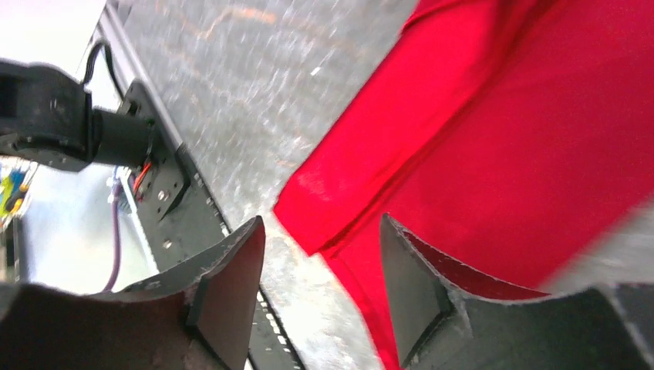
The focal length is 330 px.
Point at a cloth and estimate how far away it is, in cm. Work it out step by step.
Location: (489, 139)
Edges: (405, 27), (572, 256)
Span in pixels = sqrt((572 - 405)^2 + (256 - 27)^2) = 283 px
Actual span ≈ 16.4 cm
Depth = focal length * actual span / span in pixels = 330 * 16.4 / 283 = 19.1 cm
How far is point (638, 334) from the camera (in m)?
0.03
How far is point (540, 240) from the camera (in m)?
0.17
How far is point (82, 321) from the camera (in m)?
0.04
